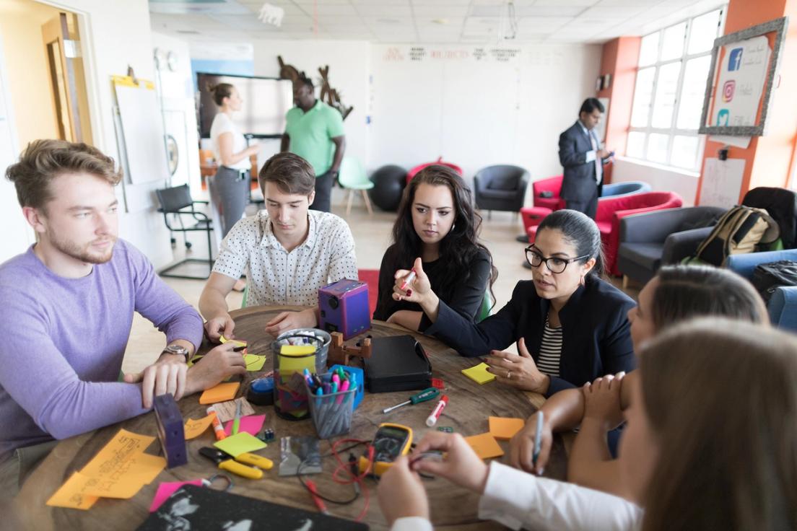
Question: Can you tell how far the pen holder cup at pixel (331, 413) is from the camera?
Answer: 1.13 metres

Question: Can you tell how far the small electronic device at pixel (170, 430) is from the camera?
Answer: 1.06 metres

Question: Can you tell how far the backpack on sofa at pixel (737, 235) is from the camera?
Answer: 3.08 metres

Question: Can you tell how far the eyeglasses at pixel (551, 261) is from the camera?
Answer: 1.54 metres

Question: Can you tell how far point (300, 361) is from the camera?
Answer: 1.20 metres

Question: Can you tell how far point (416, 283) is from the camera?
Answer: 1.52 metres

